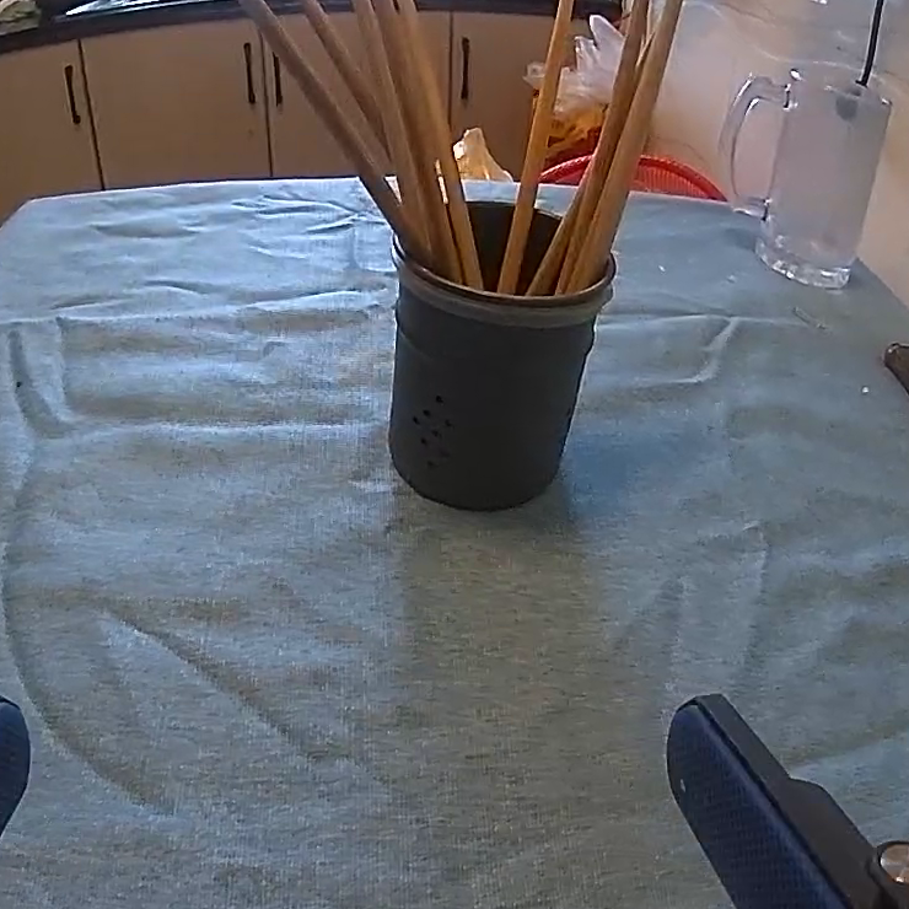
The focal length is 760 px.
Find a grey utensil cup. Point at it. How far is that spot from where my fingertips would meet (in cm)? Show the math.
Where the fingertips would meet: pixel (349, 680), depth: about 13.1 cm
Grey utensil cup: pixel (489, 370), depth: about 25.6 cm
Forward = object depth - fingertip depth = 25.6 - 13.1 = 12.5 cm
Right of the fingertips: about 4.8 cm
Down from the fingertips: about -7.4 cm
Total distance = sqrt(forward^2 + right^2 + down^2) = sqrt(12.5^2 + 4.8^2 + (-7.4)^2) = 15.3 cm
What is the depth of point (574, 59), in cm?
125.2
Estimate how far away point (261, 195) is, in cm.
55.8
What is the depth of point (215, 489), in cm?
31.3
